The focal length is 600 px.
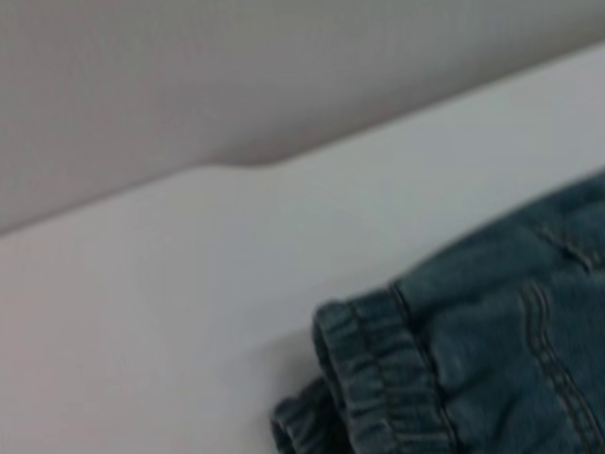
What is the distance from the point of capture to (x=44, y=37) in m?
0.309

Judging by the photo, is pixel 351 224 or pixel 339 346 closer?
pixel 339 346

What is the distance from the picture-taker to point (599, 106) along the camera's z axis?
396 mm

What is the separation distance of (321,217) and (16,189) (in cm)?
19.2

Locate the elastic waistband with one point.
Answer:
(378, 386)

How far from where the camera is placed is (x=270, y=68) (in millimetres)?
379

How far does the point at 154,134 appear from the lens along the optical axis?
1.267ft

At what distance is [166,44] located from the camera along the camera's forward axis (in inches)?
13.31

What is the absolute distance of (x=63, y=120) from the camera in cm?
35.3

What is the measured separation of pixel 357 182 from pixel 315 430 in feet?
0.547

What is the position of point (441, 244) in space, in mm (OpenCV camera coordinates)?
(79, 10, 347)

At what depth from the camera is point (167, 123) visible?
0.383 metres

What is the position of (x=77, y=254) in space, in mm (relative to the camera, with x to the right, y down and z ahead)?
(-142, 18, 382)

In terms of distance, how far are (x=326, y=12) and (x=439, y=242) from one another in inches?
5.96

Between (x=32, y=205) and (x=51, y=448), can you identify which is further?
(x=32, y=205)

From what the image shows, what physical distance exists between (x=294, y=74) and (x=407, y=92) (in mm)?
97

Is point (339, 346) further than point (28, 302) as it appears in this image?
No

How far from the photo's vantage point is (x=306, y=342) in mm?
321
